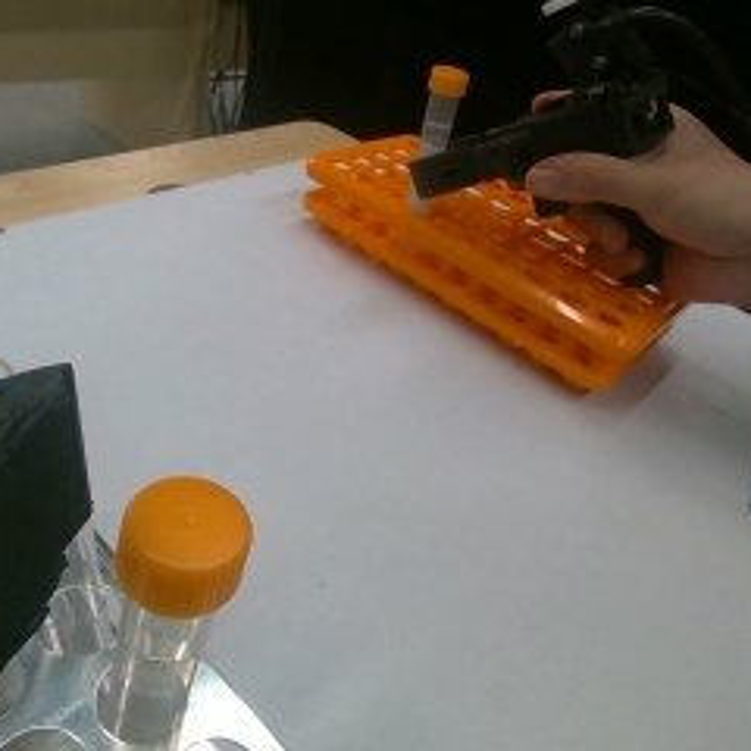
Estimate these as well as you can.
Which of the orange cap at (183, 539) and the orange rack at (495, 258) is at the greater distance from the camera?
Answer: The orange rack.
Distance of the orange rack at (495, 258) relative to the orange cap at (183, 539) (inches)? Roughly is fine. Spell it out.
Answer: Thirteen inches.
